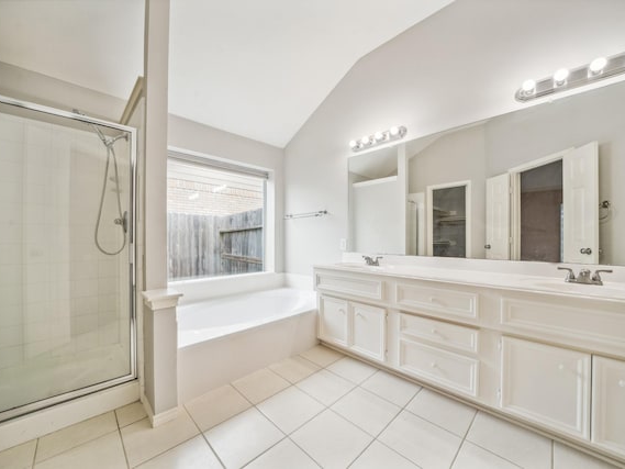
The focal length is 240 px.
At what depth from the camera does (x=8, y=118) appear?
1407 millimetres

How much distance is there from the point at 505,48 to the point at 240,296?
310 cm

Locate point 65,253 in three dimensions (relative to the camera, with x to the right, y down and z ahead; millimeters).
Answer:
(-1725, 129, 1595)

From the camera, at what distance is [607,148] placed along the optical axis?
4.77ft

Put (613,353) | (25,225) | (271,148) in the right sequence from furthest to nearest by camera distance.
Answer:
1. (271,148)
2. (25,225)
3. (613,353)

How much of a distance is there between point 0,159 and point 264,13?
6.68 feet

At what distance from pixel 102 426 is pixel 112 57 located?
8.05ft

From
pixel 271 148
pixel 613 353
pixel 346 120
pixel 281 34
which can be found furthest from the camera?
pixel 271 148

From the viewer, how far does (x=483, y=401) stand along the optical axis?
4.80ft

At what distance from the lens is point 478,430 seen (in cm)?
137

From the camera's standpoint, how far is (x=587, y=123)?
5.00ft

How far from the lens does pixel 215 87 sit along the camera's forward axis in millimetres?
2221

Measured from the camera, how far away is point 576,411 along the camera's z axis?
48.3 inches

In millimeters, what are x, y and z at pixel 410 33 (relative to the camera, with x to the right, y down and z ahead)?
(838, -1756, 2181)

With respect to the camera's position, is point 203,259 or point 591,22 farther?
point 203,259

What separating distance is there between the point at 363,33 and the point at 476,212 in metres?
1.84

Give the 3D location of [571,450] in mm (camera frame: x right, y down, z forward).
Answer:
(1256, 1056, 1266)

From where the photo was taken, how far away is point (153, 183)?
137 centimetres

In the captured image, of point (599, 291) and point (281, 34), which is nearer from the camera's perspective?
point (599, 291)

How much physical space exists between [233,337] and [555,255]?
214 cm

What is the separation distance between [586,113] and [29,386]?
141 inches

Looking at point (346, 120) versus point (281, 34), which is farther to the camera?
point (346, 120)

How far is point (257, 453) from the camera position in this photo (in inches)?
45.9
